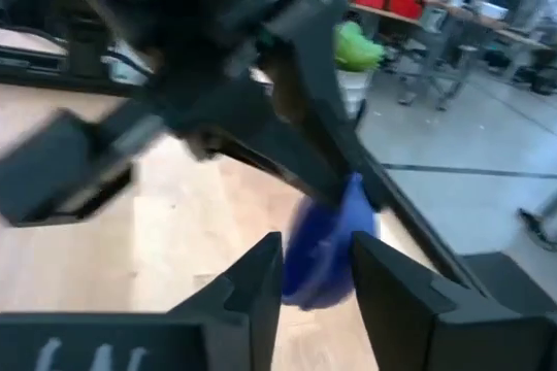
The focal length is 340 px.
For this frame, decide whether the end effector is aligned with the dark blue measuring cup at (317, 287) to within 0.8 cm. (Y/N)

N

